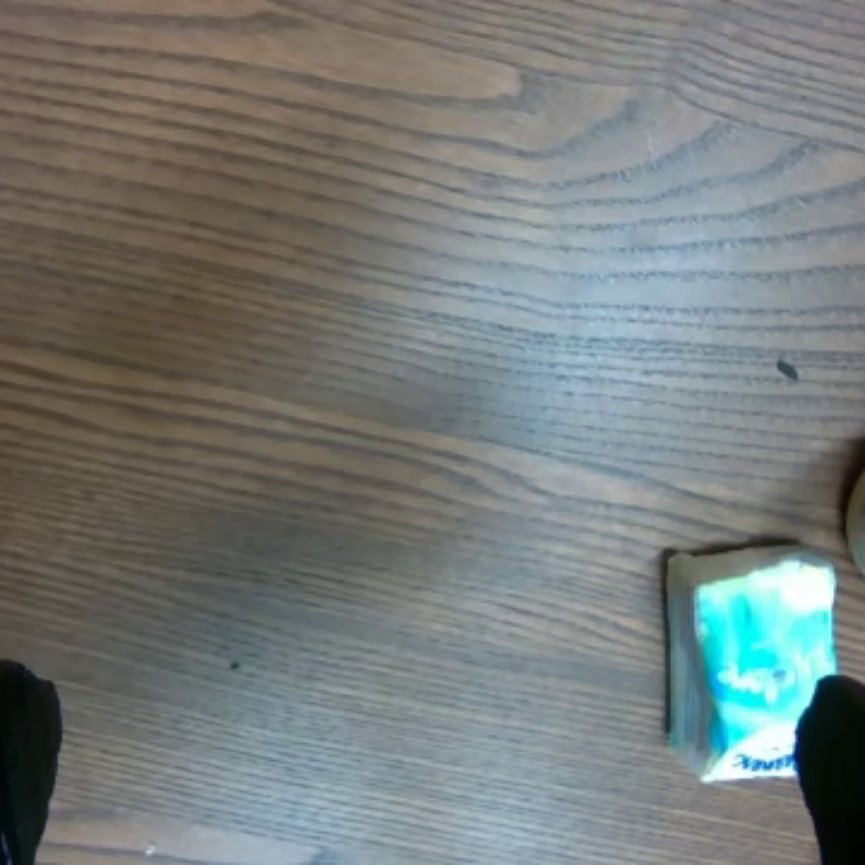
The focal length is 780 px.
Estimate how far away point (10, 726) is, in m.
0.088
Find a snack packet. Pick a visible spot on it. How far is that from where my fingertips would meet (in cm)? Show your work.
Where the fingertips would meet: pixel (415, 711), depth ≈ 9.5 cm
Snack packet: pixel (748, 597), depth ≈ 24.9 cm
Forward = object depth − fingertip depth = 24.9 − 9.5 = 15.4 cm
Right of the fingertips ≈ 10.5 cm
Down from the fingertips ≈ 1.8 cm
Straight-line distance = √(forward² + right² + down²) = √(15.4² + 10.5² + 1.8²) = 18.7 cm
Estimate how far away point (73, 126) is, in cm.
25.1
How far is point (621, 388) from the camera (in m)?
0.268
